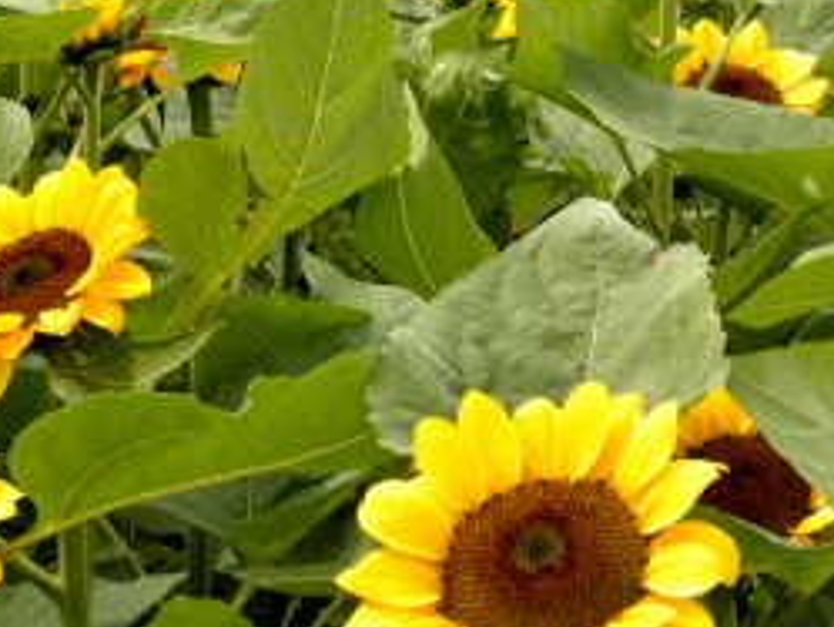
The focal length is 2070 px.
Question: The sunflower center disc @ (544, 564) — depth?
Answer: 77.0 cm

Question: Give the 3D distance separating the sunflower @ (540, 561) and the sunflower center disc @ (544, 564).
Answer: 0.2 cm

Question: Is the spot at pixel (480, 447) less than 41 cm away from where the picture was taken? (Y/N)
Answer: N

